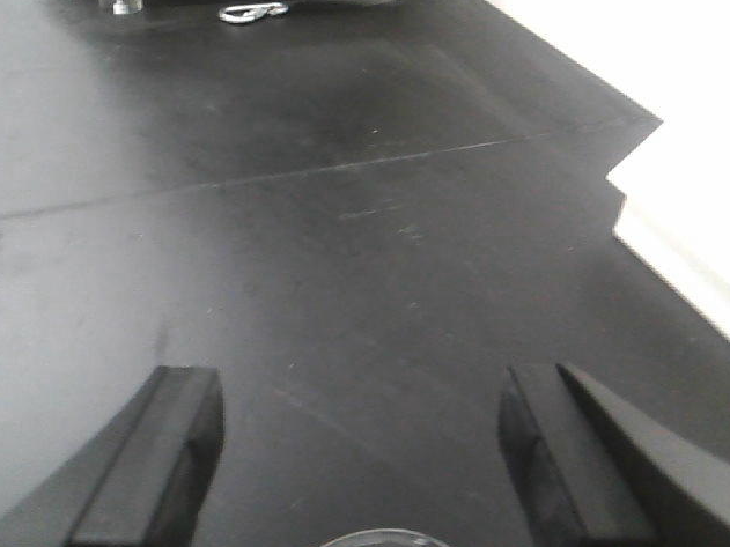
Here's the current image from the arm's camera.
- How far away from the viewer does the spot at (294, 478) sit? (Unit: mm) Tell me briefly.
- In camera coordinates, the spot at (294, 478) has a depth of 305 mm.
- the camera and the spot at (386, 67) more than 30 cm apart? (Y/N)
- Y
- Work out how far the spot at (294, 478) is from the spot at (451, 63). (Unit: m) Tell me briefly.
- From the spot at (294, 478) to the spot at (451, 63) it is 0.588 m.
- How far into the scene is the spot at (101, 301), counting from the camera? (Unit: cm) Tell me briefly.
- From the viewpoint of this photo, the spot at (101, 301) is 37.7 cm away.
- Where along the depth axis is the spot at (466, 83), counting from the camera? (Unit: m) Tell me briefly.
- The distance from the camera to the spot at (466, 83) is 0.689 m.
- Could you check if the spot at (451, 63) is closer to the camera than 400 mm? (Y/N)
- N
